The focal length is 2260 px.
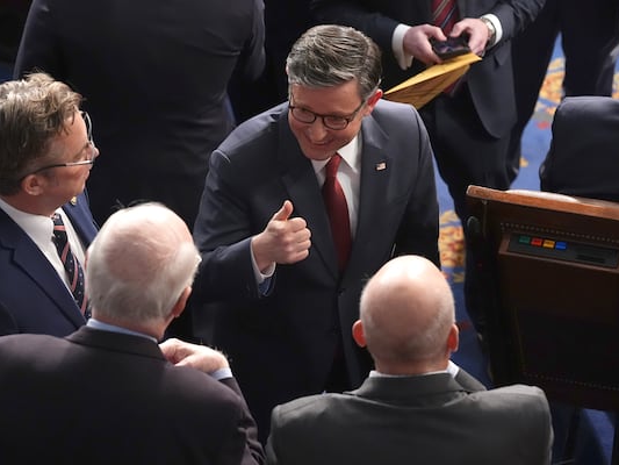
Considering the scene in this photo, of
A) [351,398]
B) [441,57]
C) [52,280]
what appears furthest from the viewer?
[441,57]

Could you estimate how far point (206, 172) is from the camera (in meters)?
7.02

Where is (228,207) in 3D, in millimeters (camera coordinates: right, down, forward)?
(-203, -62, 5656)

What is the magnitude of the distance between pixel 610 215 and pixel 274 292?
2.97 ft

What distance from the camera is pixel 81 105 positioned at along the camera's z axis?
672cm

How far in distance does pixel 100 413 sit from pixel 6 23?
7.53m

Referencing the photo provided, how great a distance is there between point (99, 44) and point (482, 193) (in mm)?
1316

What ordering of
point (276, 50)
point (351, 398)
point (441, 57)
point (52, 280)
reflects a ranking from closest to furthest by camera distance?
1. point (351, 398)
2. point (52, 280)
3. point (441, 57)
4. point (276, 50)

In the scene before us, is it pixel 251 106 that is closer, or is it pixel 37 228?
pixel 37 228

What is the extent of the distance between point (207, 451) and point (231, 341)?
187 centimetres

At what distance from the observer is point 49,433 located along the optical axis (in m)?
4.12

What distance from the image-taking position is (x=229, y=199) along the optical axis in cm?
566

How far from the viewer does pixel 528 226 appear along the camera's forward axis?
5.73 meters

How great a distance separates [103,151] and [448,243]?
2758 mm

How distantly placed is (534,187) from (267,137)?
4365 mm

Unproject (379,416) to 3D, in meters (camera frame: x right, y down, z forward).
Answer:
(0.13, 0.34, 4.16)

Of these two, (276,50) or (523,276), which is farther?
(276,50)

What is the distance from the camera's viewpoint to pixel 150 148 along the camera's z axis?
268 inches

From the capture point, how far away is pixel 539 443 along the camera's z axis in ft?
13.9

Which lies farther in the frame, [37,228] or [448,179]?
[448,179]

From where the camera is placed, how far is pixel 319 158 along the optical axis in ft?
18.4

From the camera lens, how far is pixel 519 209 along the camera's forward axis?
18.5 feet

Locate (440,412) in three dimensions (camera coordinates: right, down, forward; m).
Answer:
(0.24, 0.33, 4.16)
